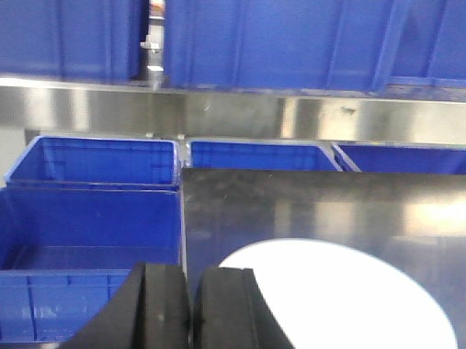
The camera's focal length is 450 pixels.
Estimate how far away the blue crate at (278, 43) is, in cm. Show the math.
True size ≈ 31.3 cm
Edges: (165, 43), (398, 43)
Size in the image = 398 - 165 = 233 px
Depth = focal length · true size / size in the image = 450 · 31.3 / 233 = 60.5 cm
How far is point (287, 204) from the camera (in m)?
0.534
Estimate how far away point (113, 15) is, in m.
0.552
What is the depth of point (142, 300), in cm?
10.0
